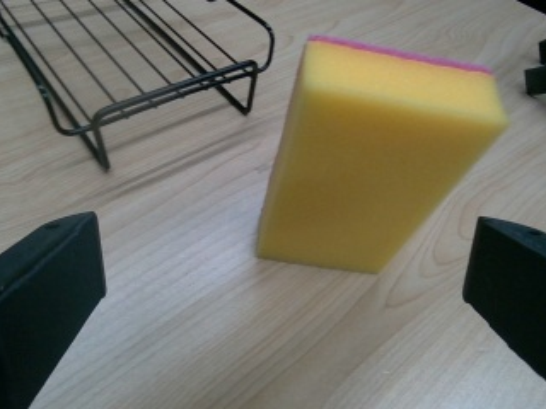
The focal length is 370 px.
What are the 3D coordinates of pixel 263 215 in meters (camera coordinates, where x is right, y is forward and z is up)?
(-0.005, 0.182, -0.005)

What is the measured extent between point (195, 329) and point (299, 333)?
50 millimetres

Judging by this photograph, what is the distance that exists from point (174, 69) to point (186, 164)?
102 mm

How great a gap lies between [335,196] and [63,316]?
0.368 feet

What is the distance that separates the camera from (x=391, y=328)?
0.193 m

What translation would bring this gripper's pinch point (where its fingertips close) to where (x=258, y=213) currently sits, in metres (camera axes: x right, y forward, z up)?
(-0.010, 0.105, 0.002)

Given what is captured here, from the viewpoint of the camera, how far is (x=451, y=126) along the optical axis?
0.417ft

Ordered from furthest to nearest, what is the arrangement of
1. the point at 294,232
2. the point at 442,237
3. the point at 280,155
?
the point at 442,237 > the point at 294,232 > the point at 280,155

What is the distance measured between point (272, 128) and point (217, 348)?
15.6 centimetres

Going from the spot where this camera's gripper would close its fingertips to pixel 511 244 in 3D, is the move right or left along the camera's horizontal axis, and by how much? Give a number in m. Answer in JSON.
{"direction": "right", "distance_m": 0.049}

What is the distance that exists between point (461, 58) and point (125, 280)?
0.375 m

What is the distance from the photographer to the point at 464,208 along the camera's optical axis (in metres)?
0.255

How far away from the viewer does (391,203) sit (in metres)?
0.159

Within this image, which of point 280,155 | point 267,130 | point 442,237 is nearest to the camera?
point 280,155

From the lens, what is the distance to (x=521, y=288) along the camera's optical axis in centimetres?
8.0

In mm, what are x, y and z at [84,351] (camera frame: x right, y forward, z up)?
(-83, 156, -65)

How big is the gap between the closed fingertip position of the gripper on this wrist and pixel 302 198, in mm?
48

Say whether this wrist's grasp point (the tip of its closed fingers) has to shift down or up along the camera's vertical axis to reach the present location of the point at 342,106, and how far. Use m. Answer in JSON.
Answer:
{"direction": "up", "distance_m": 0.039}

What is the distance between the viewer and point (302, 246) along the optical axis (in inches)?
7.41

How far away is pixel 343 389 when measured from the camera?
17.0 centimetres

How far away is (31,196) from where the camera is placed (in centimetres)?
19.5

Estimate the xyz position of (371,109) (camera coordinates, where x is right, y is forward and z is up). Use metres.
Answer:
(0.032, 0.123, 0.031)

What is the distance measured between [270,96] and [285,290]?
15.9 cm

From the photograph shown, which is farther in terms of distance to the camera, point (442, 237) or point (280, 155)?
point (442, 237)

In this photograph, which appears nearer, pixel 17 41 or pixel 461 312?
pixel 461 312

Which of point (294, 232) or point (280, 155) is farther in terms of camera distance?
point (294, 232)

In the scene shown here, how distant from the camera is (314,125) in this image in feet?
0.421
